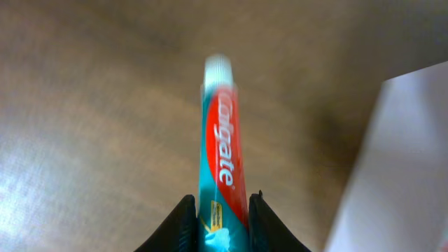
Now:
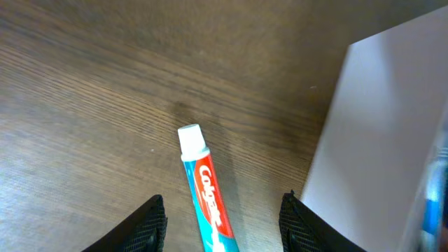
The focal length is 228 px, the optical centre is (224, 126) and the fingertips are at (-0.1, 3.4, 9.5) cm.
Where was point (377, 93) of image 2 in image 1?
[417, 130]
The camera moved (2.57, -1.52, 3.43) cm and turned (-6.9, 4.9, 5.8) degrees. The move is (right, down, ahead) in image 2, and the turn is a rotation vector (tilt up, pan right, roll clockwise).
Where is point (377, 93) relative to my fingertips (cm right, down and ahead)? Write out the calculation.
Match in image 1: (417, 130)
Lens distortion: small
Without the rotation = (417, 130) rotated by (6.9, -4.9, -5.8) degrees = (386, 86)
Parallax in x = 386 - 377 = 9 px, too small to triangulate
Depth: about 15.2 cm
Right of the camera = (x - centre x) * depth / focal length = (377 - 224) * 15.2 / 228 = 10.2 cm
Down from the camera = (y - centre y) * depth / focal length = (93 - 126) * 15.2 / 228 = -2.2 cm
Offset = (right, down, depth) - fingertips = (10.2, -2.2, 15.2) - (-0.1, 3.4, 9.5) = (10.3, -5.6, 5.7) cm
Is that point where the fingertips would close? no
